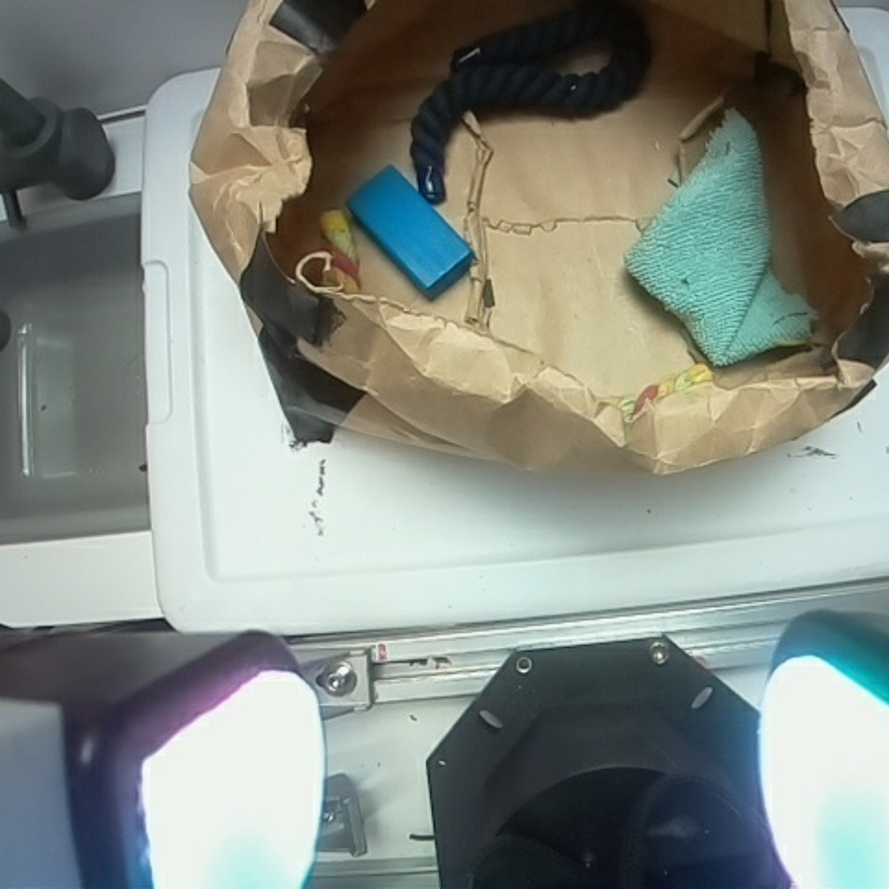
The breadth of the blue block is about 3.1 cm.
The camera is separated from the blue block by 29.2 cm.
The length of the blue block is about 6.6 cm.
